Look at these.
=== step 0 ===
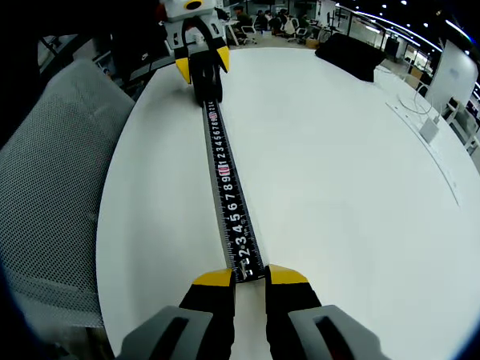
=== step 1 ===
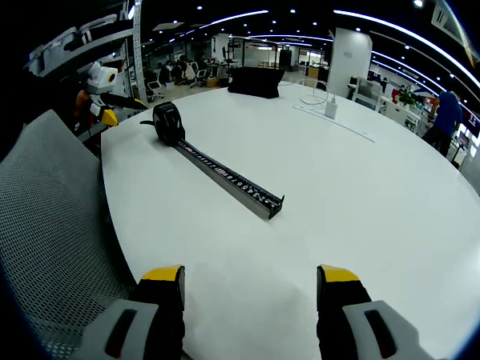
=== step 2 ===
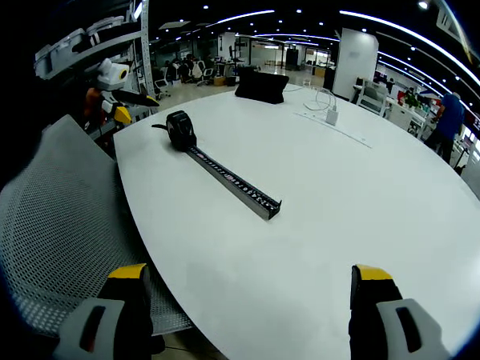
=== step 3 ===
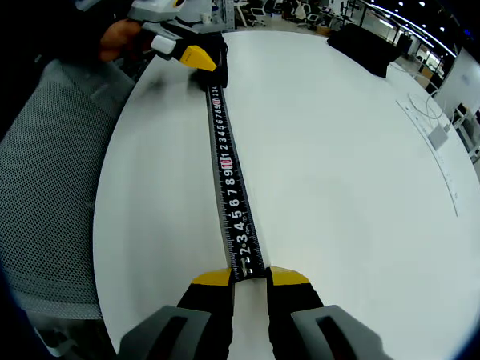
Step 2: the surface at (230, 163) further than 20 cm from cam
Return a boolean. true
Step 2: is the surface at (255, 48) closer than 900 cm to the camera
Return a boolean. true
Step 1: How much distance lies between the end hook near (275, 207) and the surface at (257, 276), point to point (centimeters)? 8.2 cm
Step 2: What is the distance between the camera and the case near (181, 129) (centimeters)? 34.8 cm
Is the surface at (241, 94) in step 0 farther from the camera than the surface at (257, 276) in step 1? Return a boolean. true
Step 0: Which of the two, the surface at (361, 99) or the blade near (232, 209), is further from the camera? the surface at (361, 99)
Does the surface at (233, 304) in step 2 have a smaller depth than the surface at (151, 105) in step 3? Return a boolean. true
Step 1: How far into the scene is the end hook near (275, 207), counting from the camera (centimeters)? 19.1 cm
